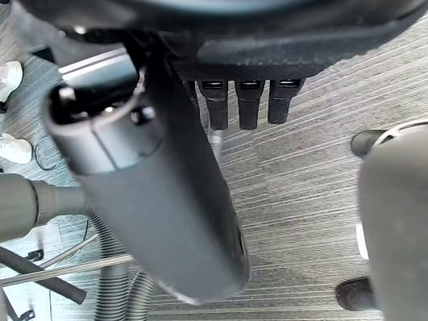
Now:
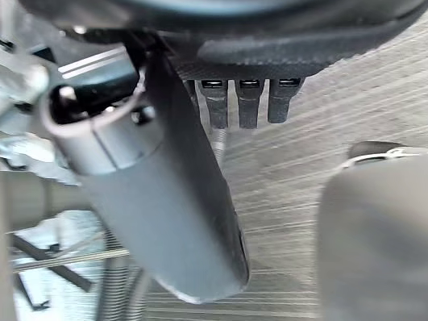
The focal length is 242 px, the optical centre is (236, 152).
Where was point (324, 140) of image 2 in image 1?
[325, 130]
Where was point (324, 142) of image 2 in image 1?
[325, 132]
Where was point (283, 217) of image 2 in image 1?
[284, 210]
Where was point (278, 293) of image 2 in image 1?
[281, 288]
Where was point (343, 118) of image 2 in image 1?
[344, 106]
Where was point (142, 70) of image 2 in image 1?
on the gripper
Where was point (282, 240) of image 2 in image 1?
[283, 234]
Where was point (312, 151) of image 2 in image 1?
[312, 141]
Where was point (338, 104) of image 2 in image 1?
[338, 92]
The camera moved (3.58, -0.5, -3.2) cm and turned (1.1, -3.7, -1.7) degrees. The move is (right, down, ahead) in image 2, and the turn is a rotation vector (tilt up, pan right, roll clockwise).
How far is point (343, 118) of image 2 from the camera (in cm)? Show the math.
In image 1: (344, 106)
Lens distortion: small
With the camera's turn undone = (344, 106) rotated by (-1.1, 3.7, 1.7) degrees = (364, 113)
Shift in x = 364 - 343 = 21 px
Pixels from centre = 364 - 236 = 128 px
Depth = (focal length * move right - pixels from centre * move ahead) / shift = (242 * 3.58 - 128 * (-3.2)) / 21 = (866.36 - (-409.6)) / 21 = 1275.96 / 21 = 60.8 cm
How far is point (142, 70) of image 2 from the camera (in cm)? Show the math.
In image 1: it moves with the camera, so can't triangulate
Estimated depth: about 4.9 cm
